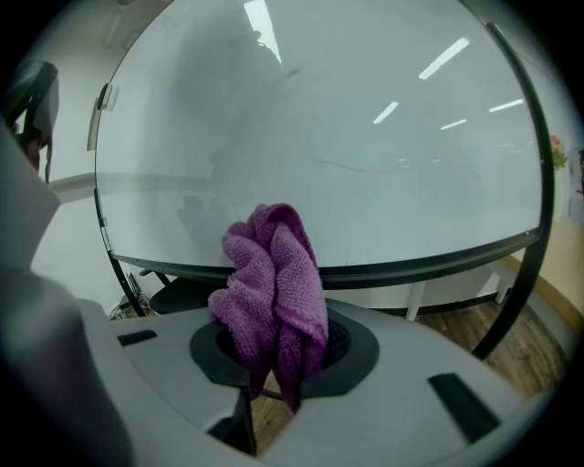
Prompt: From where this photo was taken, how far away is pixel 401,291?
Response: 26.5 inches

